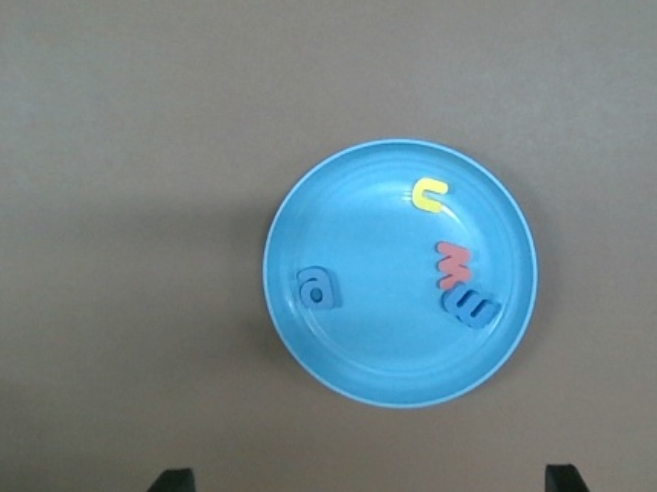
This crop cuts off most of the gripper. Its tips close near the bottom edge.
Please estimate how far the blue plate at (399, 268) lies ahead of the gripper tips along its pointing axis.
283 millimeters ahead.
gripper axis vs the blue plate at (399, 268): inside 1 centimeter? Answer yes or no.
No.
